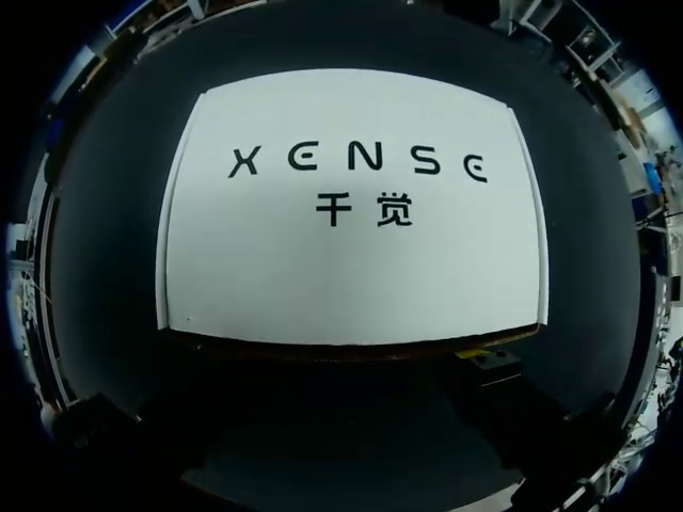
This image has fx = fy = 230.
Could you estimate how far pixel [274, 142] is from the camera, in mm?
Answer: ~96 millimeters
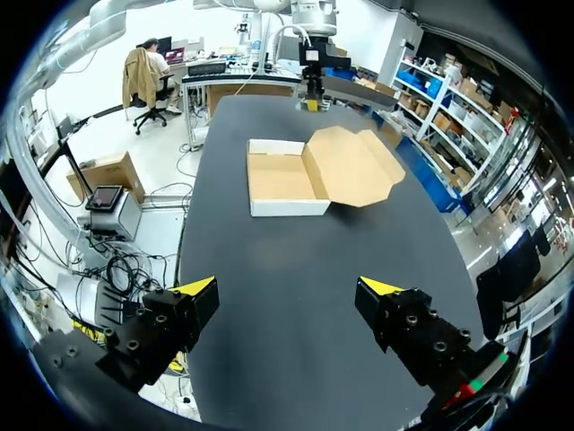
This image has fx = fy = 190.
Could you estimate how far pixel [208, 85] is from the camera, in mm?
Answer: ~1201 millimeters
